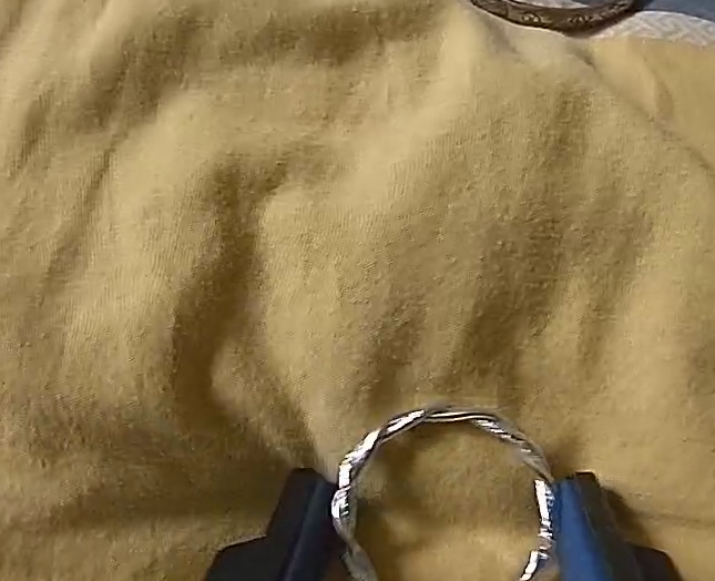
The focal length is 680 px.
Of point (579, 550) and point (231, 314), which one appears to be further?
point (231, 314)

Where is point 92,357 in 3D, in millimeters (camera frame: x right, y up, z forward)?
(-46, -11, 111)

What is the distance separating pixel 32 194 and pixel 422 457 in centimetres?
8.9

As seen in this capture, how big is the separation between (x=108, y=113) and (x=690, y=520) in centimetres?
13.2

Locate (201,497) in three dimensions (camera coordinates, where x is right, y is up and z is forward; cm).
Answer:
(-2.6, -3.3, 10.5)

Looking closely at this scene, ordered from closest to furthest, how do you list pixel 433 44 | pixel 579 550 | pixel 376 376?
pixel 579 550
pixel 376 376
pixel 433 44

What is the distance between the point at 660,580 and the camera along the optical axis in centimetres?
8.0

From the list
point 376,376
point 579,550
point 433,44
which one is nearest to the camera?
point 579,550

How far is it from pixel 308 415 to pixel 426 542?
28 mm

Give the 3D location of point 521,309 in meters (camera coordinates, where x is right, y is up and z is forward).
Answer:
(0.027, -0.003, 0.112)

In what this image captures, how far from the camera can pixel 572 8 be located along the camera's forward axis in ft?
0.49

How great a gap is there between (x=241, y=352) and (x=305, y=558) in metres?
0.04

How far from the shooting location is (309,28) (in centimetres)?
13.4

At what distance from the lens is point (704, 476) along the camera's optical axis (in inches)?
3.91

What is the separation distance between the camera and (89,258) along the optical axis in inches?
4.66

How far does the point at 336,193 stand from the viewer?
0.390ft

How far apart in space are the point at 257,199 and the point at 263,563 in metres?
0.06

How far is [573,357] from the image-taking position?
0.11 metres

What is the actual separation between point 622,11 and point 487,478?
0.12 m

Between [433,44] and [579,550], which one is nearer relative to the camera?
[579,550]

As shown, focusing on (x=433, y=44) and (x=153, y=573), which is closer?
(x=153, y=573)

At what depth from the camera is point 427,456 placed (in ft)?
0.35

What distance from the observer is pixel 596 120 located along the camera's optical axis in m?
0.12
